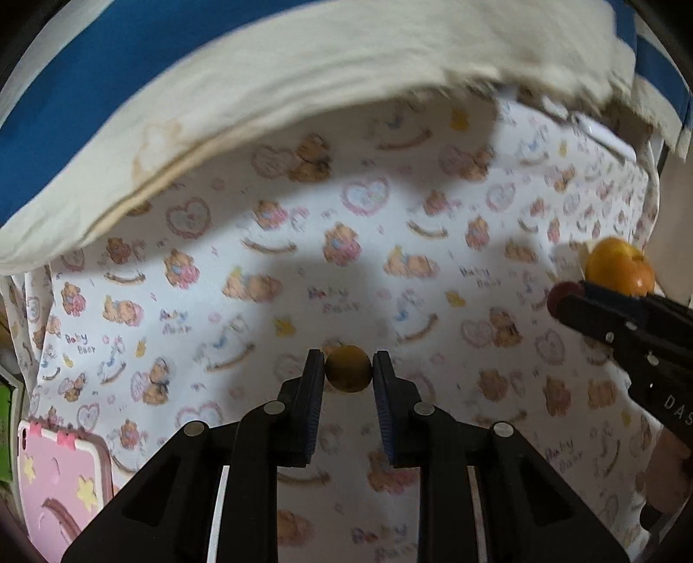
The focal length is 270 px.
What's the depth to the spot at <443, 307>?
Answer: 0.195m
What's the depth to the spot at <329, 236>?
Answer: 0.204m
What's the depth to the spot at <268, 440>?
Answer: 0.065m
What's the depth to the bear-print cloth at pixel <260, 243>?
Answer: 0.192m
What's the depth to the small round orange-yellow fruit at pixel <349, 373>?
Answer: 0.112m
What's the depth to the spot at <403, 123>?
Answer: 0.146m
